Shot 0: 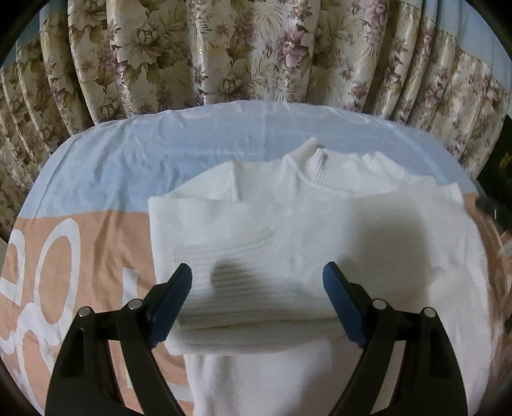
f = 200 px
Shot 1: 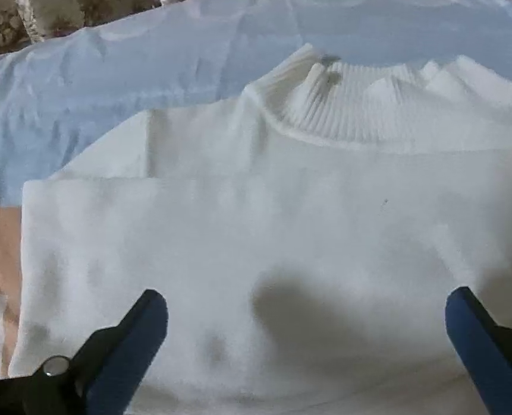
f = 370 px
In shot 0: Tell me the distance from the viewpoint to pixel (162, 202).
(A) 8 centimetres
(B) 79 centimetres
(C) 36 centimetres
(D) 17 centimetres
(D)
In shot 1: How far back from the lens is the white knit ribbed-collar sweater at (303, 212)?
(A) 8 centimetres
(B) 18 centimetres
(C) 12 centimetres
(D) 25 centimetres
(B)
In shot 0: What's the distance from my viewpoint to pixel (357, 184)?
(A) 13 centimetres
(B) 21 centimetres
(B)
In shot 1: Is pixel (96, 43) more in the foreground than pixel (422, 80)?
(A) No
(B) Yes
(A)
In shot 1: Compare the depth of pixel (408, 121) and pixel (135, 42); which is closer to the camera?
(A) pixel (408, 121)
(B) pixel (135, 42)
(A)
